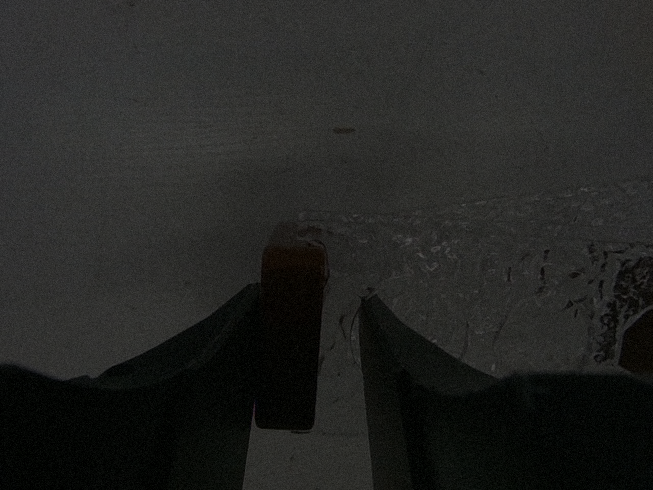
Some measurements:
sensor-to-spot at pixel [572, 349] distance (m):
0.219
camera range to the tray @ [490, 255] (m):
0.227
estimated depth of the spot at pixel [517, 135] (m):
0.247
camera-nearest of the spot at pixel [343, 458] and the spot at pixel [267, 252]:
spot at pixel [267, 252]
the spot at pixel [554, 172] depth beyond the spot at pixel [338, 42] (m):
0.038
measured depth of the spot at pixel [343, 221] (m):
0.235
